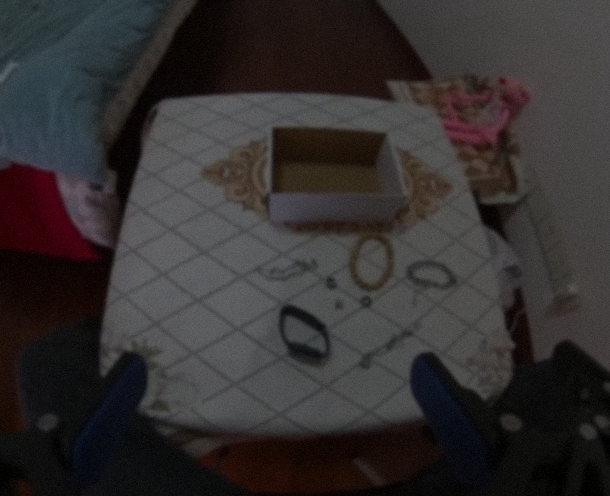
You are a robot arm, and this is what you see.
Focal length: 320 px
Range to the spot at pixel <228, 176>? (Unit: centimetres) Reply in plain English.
The spot at pixel <228, 176> has a depth from the camera of 46.9 centimetres.
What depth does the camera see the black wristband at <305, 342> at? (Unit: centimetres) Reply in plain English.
The range from the camera to the black wristband at <305, 342> is 37.1 centimetres.
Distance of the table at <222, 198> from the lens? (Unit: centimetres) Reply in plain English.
The distance from the camera to the table at <222, 198> comes out to 45.0 centimetres.
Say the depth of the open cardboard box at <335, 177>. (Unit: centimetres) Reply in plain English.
The open cardboard box at <335, 177> is at a depth of 48.1 centimetres.
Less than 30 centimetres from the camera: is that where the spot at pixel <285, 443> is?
no
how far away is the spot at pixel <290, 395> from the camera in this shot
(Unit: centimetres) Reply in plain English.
Measured from the camera, the spot at pixel <290, 395> is 34.1 centimetres away.
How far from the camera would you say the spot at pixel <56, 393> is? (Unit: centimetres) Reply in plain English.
The image puts the spot at pixel <56, 393> at a depth of 24.1 centimetres.
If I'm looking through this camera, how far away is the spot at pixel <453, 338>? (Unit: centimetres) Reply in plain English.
Relative to the camera, the spot at pixel <453, 338> sits at a depth of 38.9 centimetres.
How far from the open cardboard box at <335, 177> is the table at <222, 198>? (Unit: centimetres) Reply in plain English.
The distance separating the table at <222, 198> and the open cardboard box at <335, 177> is roughly 17.1 centimetres.
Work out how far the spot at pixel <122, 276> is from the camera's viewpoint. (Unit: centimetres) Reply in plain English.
The distance from the camera to the spot at pixel <122, 276> is 38.1 centimetres.
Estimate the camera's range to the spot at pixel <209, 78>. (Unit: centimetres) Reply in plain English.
The spot at pixel <209, 78> sits 125.5 centimetres from the camera.
